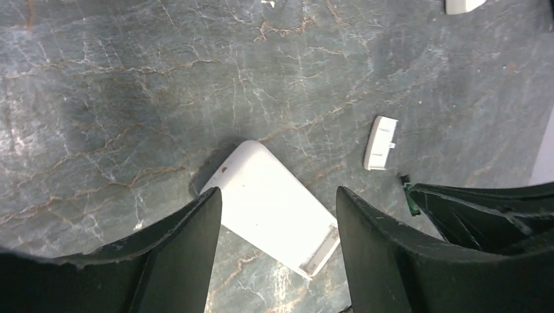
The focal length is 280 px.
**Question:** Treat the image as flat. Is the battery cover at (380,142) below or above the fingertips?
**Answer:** The battery cover at (380,142) appears above the fingertips in the image.

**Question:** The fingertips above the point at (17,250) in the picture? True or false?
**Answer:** True.

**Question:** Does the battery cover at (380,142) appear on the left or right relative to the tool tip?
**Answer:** I'd say right.

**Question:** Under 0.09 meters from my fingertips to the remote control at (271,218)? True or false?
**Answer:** true

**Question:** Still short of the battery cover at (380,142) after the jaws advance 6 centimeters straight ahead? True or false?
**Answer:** true

